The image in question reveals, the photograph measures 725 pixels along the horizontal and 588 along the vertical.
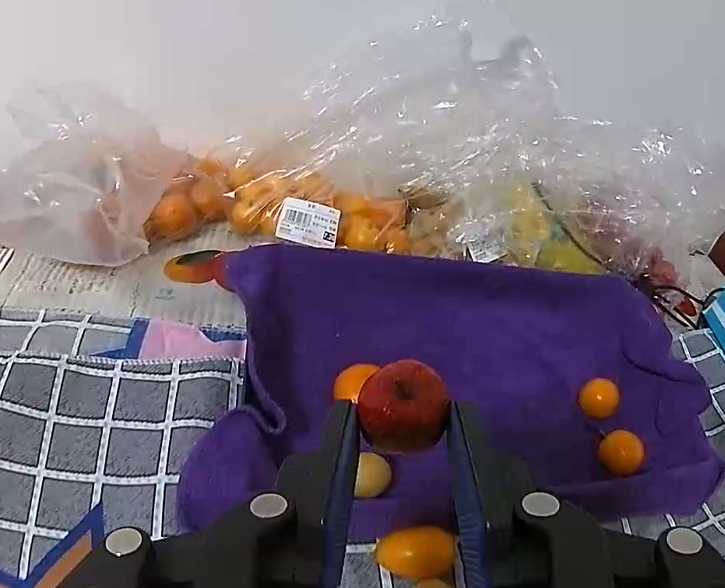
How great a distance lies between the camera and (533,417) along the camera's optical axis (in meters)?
0.325

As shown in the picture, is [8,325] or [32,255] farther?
[32,255]

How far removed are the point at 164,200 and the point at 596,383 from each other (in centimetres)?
38.6

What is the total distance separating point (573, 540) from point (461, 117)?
405mm

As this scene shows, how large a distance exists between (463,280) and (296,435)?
7.48 inches

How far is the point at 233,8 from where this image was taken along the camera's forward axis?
0.364 meters

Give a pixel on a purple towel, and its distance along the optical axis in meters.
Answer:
(488, 329), 0.383 meters

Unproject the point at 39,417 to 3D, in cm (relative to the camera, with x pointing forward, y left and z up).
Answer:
(25.5, 21.3, -7.9)

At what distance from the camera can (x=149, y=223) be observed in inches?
15.38

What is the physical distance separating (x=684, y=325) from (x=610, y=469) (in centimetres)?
23.6

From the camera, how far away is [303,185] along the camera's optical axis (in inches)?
16.35

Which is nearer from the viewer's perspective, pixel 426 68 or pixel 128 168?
pixel 128 168

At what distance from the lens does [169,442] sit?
26.5 cm

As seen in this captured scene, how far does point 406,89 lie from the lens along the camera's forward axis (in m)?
0.382

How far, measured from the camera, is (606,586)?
52 mm

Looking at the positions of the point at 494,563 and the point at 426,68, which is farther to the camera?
the point at 426,68

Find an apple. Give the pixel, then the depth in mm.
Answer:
(404, 404), 114 mm

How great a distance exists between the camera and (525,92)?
0.416 meters

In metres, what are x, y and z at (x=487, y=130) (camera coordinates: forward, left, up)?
(0.414, -0.114, 0.151)
